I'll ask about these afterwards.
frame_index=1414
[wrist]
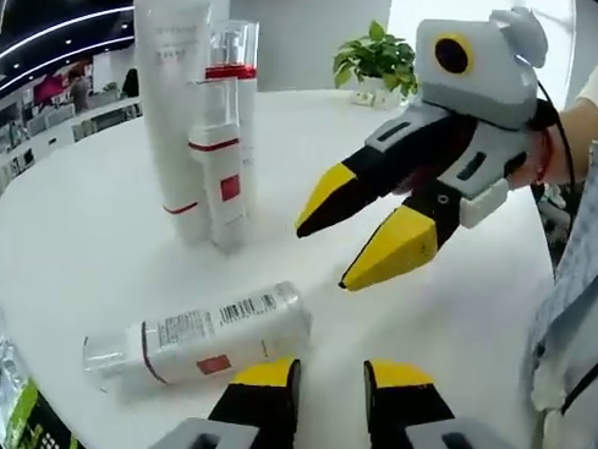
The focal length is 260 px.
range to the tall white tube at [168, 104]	13.6cm
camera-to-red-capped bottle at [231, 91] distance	14.2cm
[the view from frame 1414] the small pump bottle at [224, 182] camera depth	16.1cm
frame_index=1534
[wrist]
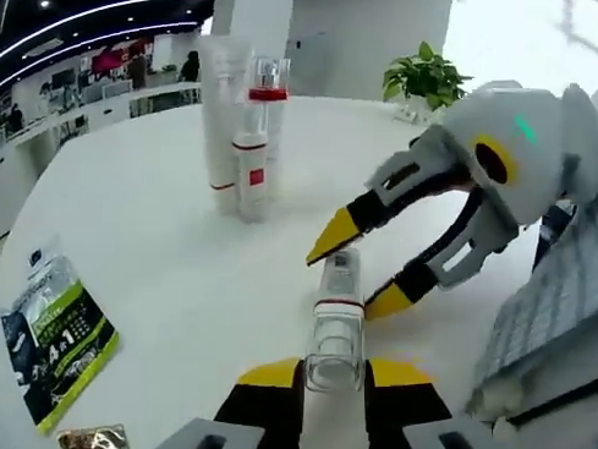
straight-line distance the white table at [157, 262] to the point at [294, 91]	369.4cm
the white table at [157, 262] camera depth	20.6cm
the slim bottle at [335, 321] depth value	11.6cm
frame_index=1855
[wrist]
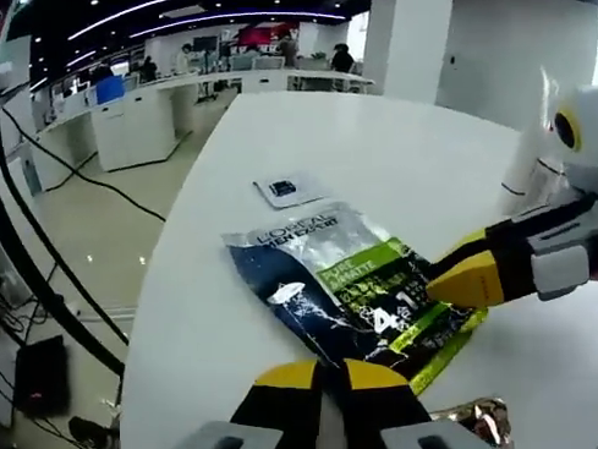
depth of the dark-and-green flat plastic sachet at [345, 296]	14.6cm
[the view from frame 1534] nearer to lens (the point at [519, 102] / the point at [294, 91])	the point at [519, 102]
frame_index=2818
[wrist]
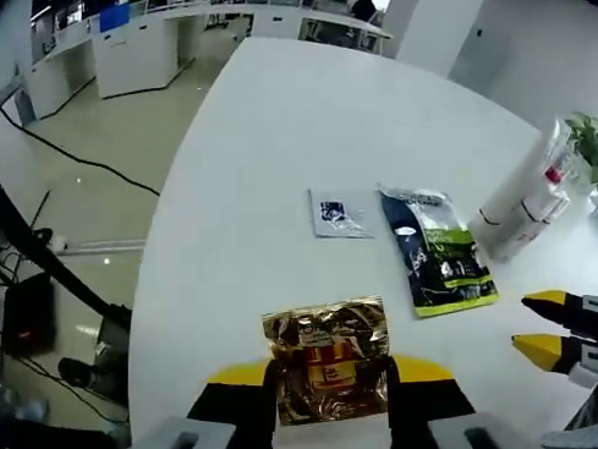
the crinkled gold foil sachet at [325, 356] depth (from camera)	10.4cm
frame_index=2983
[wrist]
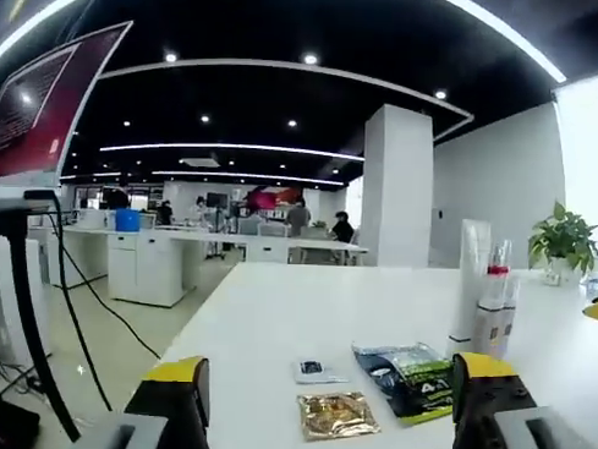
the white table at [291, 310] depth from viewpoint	47.0cm
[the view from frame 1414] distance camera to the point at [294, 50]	245.3cm
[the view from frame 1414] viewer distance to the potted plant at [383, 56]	81.1cm
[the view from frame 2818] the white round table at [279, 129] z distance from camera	33.8cm
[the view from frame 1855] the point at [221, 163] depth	30.6cm
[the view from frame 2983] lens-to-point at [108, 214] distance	246.5cm
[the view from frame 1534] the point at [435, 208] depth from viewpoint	33.0cm
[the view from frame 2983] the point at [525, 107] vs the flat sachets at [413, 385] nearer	the flat sachets at [413, 385]
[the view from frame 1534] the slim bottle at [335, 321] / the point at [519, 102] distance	13.8cm
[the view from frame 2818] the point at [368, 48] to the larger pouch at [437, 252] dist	289.0cm
